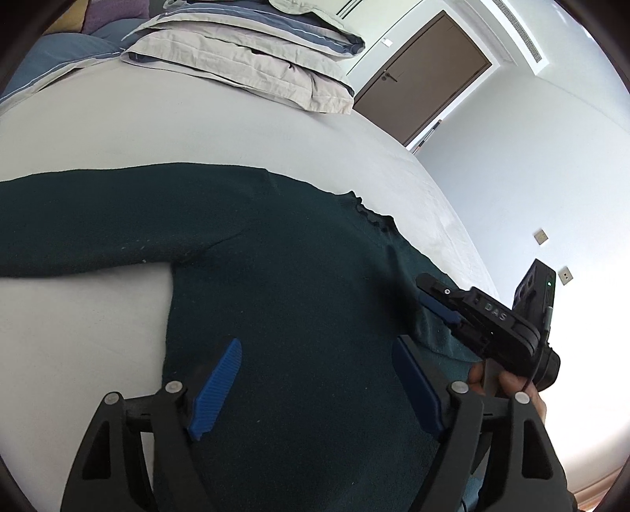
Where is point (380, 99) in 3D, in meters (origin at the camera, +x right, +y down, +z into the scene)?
(0.814, -2.160, 2.363)

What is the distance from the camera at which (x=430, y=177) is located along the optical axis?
3.913 feet

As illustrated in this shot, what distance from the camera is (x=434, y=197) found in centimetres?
91.8

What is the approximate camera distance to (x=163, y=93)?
0.975ft

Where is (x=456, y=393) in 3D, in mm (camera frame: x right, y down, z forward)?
(48, 41, 64)

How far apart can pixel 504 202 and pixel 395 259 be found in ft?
5.91

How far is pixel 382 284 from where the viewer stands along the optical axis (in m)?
0.29

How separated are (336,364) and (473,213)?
2.09 meters

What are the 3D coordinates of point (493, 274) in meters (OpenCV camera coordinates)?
(1.281, 0.016, 1.389)

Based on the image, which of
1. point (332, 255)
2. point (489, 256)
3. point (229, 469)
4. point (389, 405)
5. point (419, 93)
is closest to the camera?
point (229, 469)

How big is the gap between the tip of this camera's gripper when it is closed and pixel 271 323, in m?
0.06

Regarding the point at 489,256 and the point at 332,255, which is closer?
the point at 332,255

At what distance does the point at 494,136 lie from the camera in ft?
5.06

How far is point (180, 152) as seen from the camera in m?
0.24

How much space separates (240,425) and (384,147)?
1.07 metres

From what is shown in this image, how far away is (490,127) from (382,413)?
269.3 centimetres

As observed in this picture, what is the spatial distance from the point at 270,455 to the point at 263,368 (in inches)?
2.48

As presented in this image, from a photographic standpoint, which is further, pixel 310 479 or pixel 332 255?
pixel 332 255

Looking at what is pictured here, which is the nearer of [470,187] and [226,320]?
[226,320]

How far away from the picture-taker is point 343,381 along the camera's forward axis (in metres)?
0.19

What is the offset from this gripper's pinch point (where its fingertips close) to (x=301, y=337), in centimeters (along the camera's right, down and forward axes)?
(-1.1, 1.7, 5.6)

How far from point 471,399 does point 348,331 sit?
16.1 centimetres

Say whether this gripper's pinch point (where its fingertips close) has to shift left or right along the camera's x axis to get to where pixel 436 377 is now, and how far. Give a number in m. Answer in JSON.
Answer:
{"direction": "right", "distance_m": 0.045}

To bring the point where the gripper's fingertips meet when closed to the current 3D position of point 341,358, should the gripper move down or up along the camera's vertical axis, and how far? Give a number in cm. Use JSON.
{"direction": "down", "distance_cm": 3.9}

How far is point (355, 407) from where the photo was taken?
17.6cm

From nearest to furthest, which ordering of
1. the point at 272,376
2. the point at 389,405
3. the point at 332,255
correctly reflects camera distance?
the point at 272,376, the point at 389,405, the point at 332,255

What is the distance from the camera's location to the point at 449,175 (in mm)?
2061
